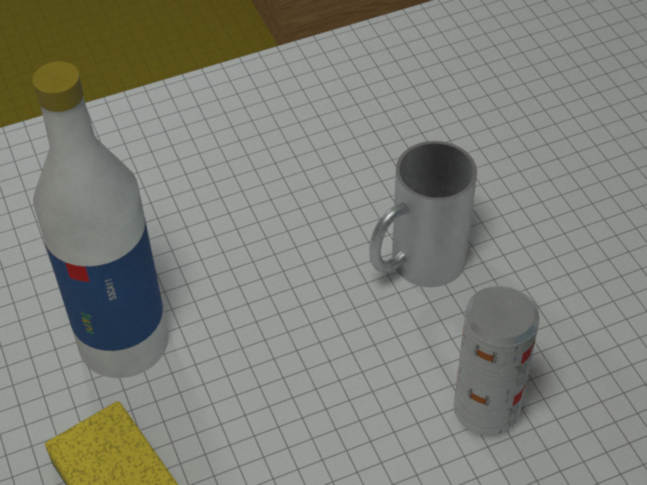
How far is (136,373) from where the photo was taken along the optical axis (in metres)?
0.988

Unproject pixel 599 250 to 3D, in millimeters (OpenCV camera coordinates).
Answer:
(245, 7, 1064)

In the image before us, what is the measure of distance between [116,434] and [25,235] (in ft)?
0.827

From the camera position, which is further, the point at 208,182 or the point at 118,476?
the point at 208,182

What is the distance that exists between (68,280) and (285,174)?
29.6 cm

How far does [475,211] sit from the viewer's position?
3.593ft

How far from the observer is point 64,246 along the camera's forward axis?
2.816 feet

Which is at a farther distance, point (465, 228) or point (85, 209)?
point (465, 228)

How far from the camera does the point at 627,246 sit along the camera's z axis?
1067 millimetres

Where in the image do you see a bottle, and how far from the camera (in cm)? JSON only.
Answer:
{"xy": [96, 236], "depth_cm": 84.7}

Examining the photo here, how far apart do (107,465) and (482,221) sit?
40.5 centimetres

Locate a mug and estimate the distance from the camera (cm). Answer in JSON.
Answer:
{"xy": [426, 220], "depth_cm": 97.3}

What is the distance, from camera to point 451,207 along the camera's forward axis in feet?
3.155

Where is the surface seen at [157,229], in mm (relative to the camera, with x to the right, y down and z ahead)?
(-151, -11, 1087)

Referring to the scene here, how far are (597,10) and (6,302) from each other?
67.9 cm

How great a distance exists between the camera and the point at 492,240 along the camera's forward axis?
1.073 meters

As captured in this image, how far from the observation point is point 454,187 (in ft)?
3.361

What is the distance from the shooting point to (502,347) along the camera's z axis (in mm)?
847

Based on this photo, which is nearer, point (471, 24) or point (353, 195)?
point (353, 195)
